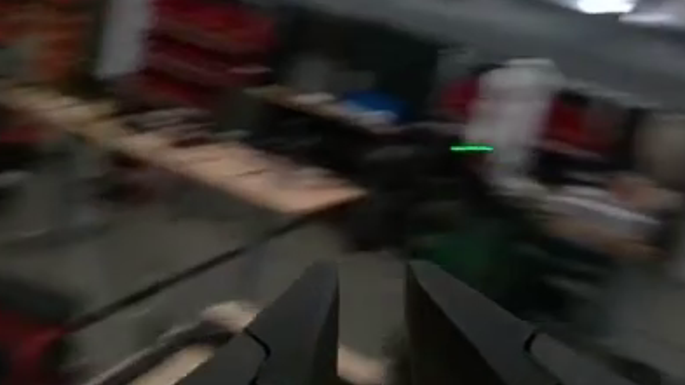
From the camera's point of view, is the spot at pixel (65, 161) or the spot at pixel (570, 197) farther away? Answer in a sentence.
Comparing the spot at pixel (570, 197) with the spot at pixel (65, 161), the object at greater depth is the spot at pixel (65, 161).
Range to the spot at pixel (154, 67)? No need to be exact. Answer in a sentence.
Measured from the camera, the spot at pixel (154, 67) is 4.6 m away.
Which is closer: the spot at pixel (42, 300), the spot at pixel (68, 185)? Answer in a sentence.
Of the spot at pixel (42, 300) and the spot at pixel (68, 185), the lower depth value goes to the spot at pixel (42, 300).
